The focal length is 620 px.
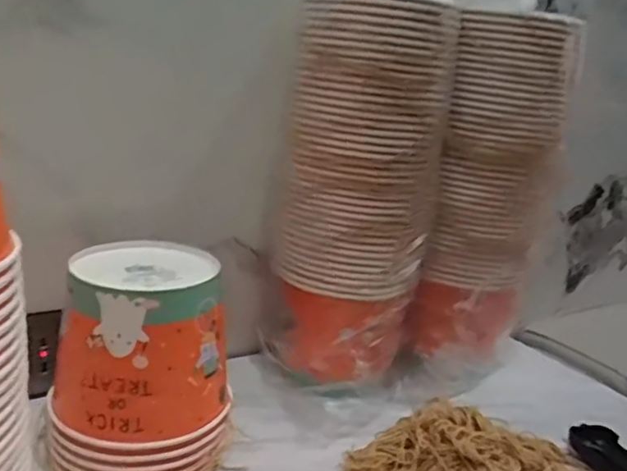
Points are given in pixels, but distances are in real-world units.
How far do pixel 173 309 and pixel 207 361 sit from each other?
0.213ft

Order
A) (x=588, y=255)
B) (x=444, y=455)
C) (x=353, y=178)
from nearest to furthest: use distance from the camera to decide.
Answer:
(x=444, y=455), (x=353, y=178), (x=588, y=255)

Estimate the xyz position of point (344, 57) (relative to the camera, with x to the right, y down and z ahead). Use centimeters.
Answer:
(3.0, -17.3, 60.3)

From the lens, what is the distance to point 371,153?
62.5cm

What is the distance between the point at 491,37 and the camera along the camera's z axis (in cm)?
65.5

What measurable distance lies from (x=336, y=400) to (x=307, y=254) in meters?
0.160

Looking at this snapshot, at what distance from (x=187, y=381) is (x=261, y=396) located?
182 mm

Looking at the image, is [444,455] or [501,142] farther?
[501,142]

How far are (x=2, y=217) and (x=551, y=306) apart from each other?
1173mm

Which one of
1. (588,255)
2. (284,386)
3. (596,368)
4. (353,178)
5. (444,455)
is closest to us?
(444,455)

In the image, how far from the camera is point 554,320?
1304mm

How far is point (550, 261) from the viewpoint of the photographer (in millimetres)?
1194

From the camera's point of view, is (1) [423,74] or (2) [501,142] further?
(2) [501,142]

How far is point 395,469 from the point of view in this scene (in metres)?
0.550

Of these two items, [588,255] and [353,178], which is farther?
[588,255]

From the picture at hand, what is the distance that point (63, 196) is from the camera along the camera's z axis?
0.653 m

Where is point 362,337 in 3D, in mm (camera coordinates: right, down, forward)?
(54, 113, 682)

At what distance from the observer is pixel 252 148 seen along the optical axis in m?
0.764

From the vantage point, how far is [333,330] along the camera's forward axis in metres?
0.666

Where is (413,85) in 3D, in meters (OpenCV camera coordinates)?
(0.096, -0.144, 0.594)

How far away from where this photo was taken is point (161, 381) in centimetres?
50.8

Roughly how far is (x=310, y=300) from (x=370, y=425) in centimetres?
15.3

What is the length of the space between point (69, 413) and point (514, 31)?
568mm
